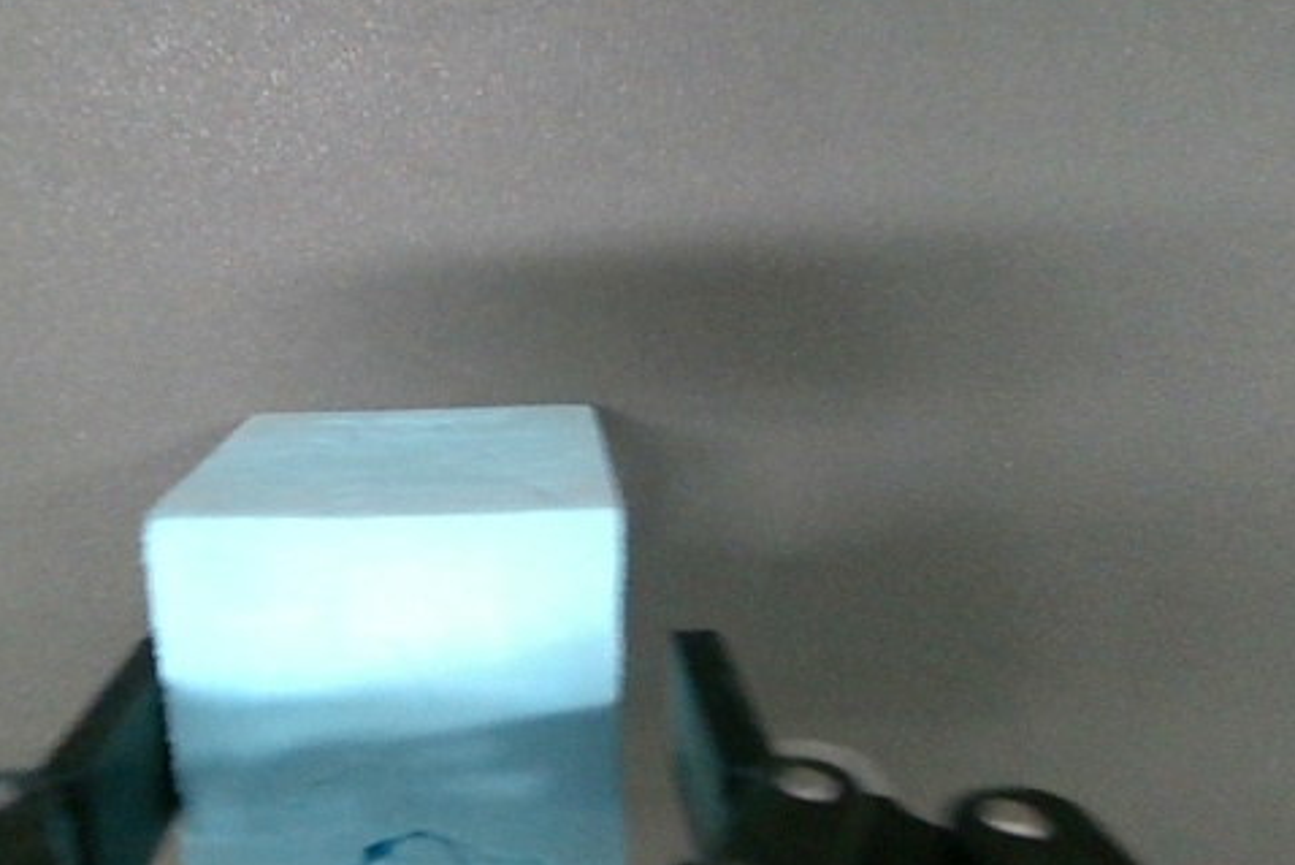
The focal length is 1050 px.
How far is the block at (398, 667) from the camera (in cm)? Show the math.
Real span ≈ 5.8 cm
Endpoints: (160, 671), (620, 664)
Apparent span = √((620 − 160)² + (671 − 664)²) = 460 px
Distance = focal length × real span / apparent span = 1050 × 5.8 / 460 = 13.2 cm
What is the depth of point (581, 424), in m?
0.173
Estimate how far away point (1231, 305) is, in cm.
18.1
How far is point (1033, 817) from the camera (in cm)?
10.1
